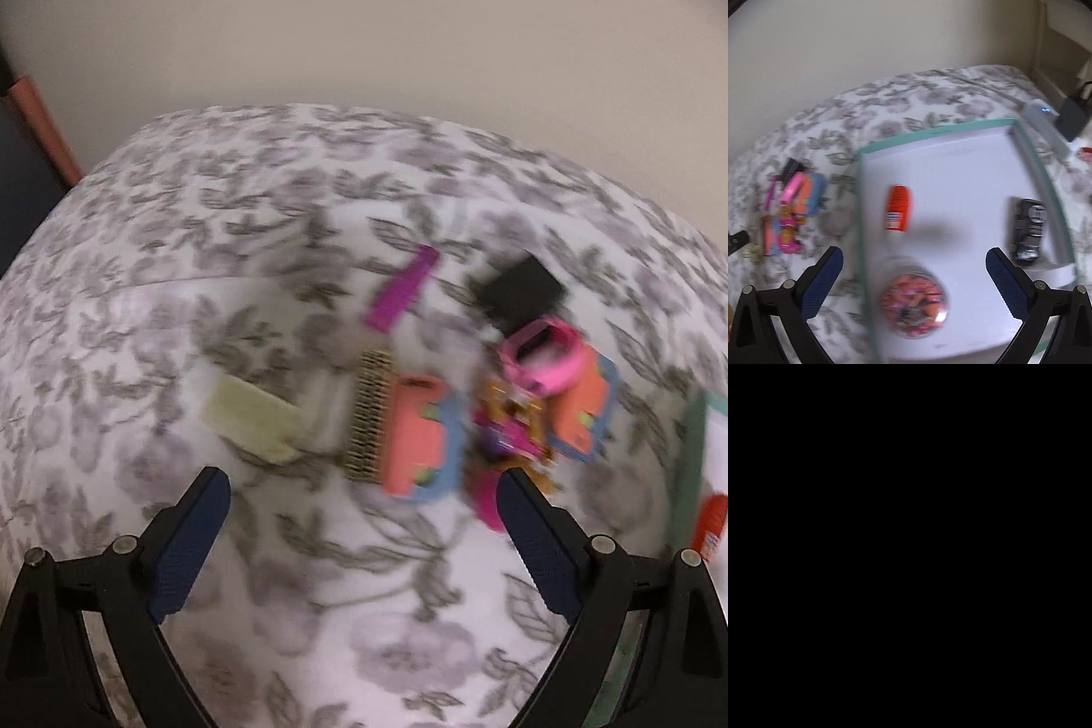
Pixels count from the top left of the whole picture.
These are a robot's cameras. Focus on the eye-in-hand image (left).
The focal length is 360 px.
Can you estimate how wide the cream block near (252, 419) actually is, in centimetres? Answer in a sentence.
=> That'd be about 4.1 centimetres.
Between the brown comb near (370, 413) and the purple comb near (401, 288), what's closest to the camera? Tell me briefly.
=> Going with the brown comb.
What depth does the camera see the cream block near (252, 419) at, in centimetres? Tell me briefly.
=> 22.5 centimetres from the camera.
